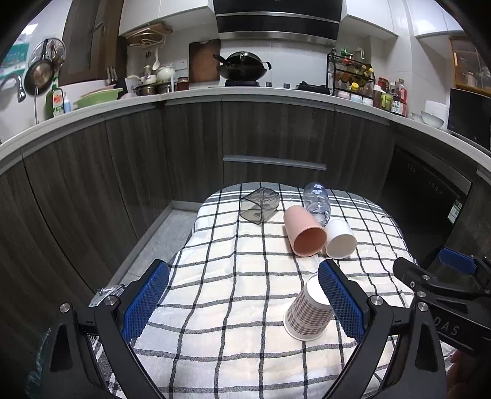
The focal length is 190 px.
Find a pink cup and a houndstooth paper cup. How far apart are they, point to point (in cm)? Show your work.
Pink cup: at (307, 237), depth ≈ 37.9 cm
Houndstooth paper cup: at (307, 316), depth ≈ 19.9 cm
Offset across the image ≈ 9.2 cm
Depth offset = 37.9 − 19.9 = 18.0 cm
Total distance = √(offset across the image² + depth offset²) = √(9.2² + 18.0²) = 20.2 cm
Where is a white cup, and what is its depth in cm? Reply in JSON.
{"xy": [341, 243], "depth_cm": 34.0}
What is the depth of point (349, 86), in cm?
103.7
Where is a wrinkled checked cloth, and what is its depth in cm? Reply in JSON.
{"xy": [215, 337], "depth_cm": 22.4}
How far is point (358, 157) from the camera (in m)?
0.91
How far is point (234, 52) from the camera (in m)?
1.10
